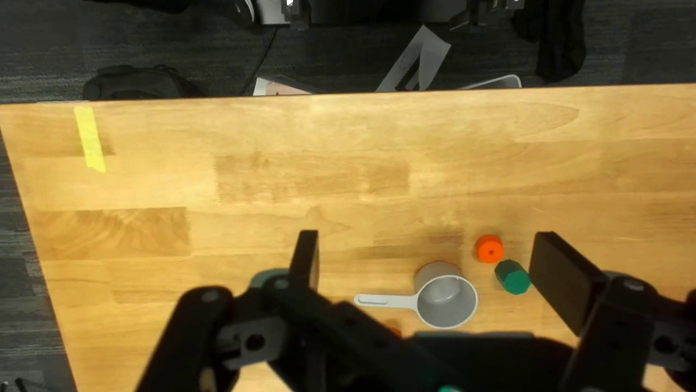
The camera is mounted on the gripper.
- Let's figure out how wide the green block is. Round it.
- 4 centimetres
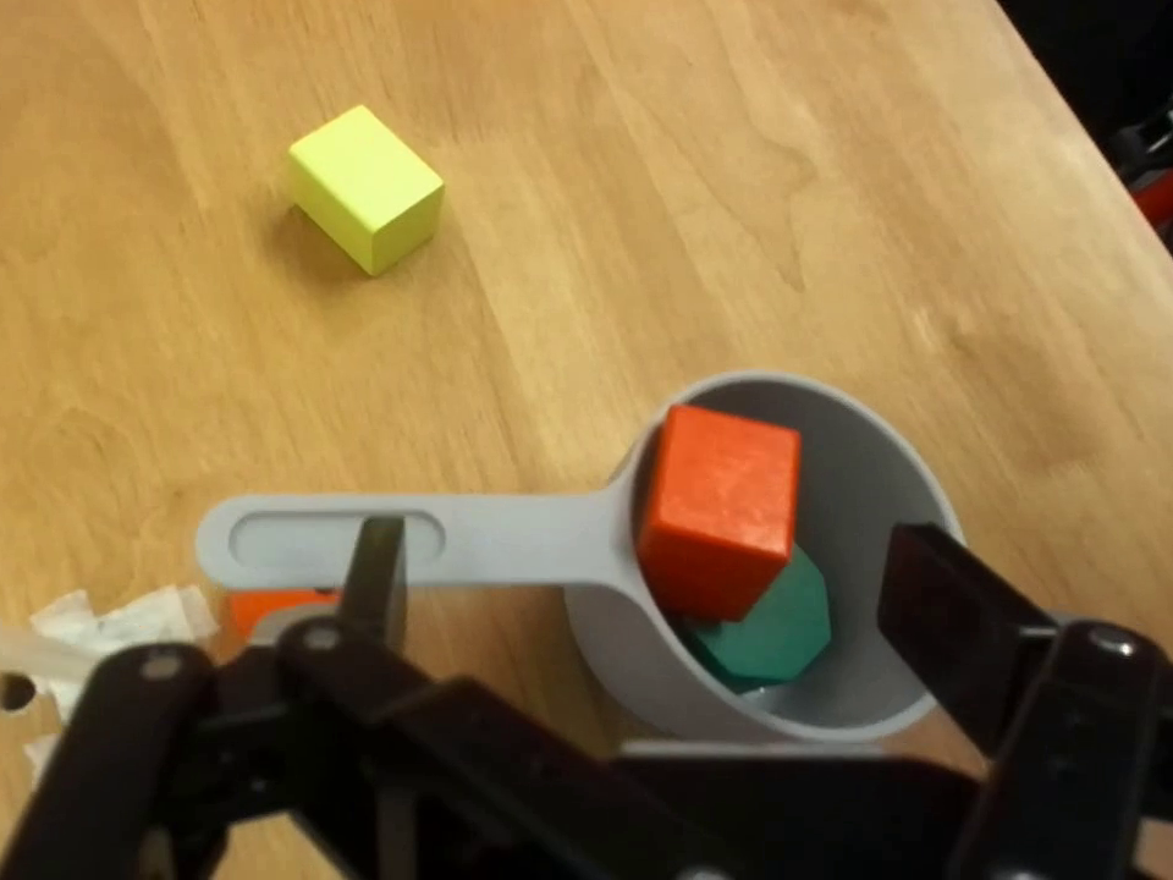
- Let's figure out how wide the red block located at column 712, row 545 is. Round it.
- 3 centimetres
